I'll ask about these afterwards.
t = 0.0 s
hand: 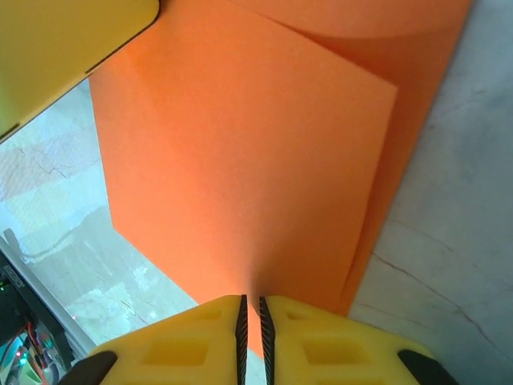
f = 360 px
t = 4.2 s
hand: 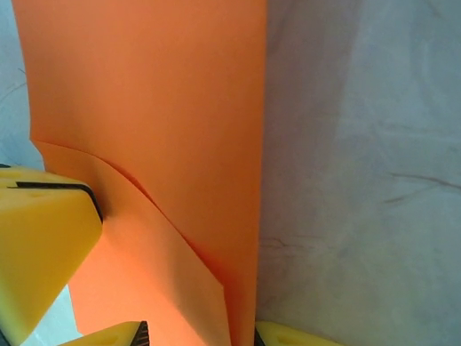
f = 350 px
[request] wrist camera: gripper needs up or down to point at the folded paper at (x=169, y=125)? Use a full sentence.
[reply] In the wrist camera image, pointing straight at the folded paper at (x=169, y=125) requires the gripper to move up.
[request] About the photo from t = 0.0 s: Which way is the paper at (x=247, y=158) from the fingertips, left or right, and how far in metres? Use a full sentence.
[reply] Relative to the jaws, the side-to-side position of the paper at (x=247, y=158) is 0.002 metres to the left.
